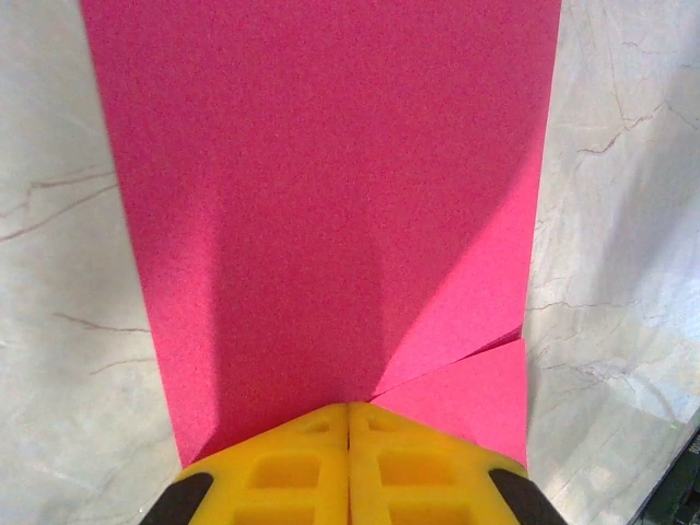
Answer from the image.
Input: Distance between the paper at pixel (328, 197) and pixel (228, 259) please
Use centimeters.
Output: 2.2 centimeters
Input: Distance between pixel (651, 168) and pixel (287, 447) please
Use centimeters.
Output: 18.1 centimeters
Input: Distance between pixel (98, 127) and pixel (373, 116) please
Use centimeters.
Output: 4.6 centimeters
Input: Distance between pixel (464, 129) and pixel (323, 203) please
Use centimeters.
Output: 4.1 centimeters
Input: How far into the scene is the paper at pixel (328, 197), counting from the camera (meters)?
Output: 0.078 meters
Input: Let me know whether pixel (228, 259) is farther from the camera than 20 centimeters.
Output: nope
